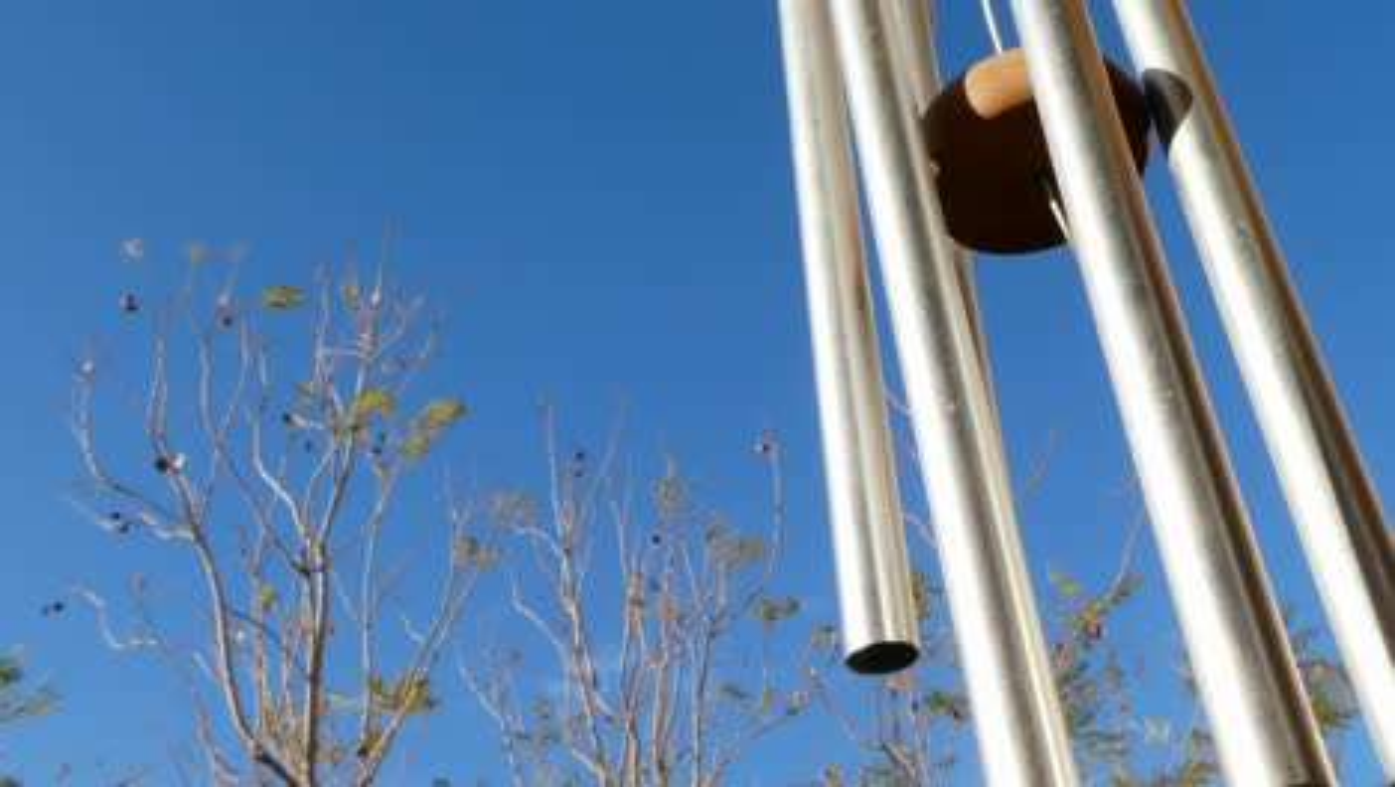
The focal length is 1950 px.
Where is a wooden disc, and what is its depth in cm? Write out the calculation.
Pixel: (1008, 153)
Endpoints: (946, 222), (1107, 61)
Span in the image = √((1107 - 946)² + (222 - 61)²) = 228 px
Physical span ≈ 7.6 cm
Depth = focal length · physical span / span in the image = 1950 · 7.6 / 228 = 65.0 cm
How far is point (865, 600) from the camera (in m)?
0.585
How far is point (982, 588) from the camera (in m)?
0.531
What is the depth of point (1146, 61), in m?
0.639
